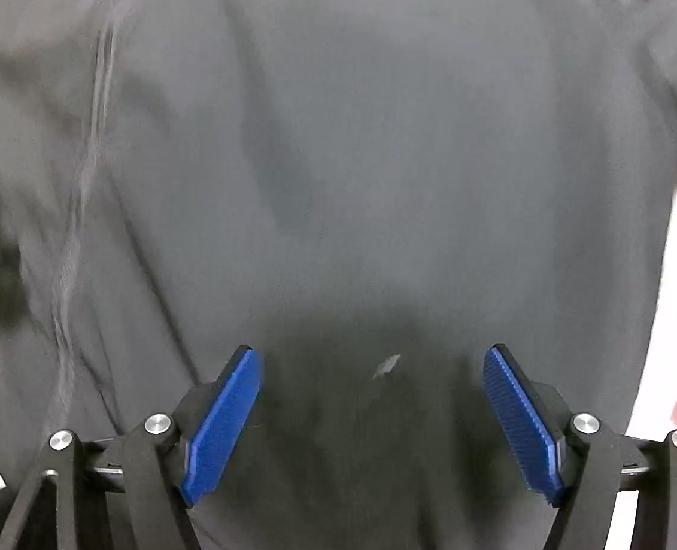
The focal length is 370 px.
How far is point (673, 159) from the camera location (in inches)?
5.23

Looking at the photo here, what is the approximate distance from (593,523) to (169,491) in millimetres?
79

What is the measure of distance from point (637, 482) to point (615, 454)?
0.012 meters

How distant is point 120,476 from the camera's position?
0.064 meters

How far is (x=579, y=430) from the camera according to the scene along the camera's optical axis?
6.7 cm

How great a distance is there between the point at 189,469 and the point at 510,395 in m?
0.082

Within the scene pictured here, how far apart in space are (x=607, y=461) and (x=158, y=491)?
3.59 inches

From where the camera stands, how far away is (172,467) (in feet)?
0.220

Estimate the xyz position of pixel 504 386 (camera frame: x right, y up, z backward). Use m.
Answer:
(0.047, -0.033, -0.096)

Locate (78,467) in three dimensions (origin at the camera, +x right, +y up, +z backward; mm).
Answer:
(-60, -45, -61)

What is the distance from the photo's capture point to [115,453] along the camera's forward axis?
7.0cm

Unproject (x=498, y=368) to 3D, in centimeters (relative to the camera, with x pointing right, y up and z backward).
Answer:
(4.7, -2.8, -10.1)

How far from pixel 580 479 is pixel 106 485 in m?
0.103

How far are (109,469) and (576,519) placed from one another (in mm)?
96

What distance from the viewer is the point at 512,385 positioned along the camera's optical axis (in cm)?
9.0

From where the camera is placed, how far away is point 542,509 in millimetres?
125

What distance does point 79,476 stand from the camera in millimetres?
59

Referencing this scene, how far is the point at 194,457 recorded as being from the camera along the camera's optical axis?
0.230ft
